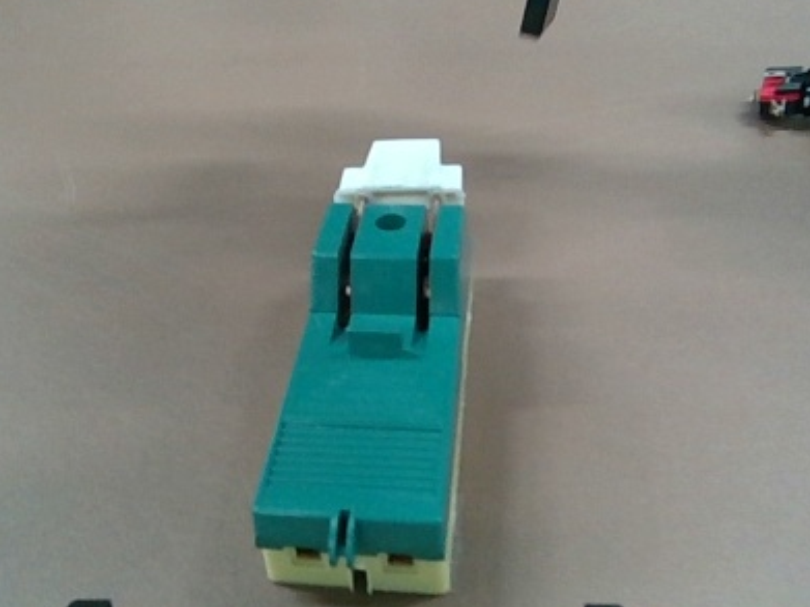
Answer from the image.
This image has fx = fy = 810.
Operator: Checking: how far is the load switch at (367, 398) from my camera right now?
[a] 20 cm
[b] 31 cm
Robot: a
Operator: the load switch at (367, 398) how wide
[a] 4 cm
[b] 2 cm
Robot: a
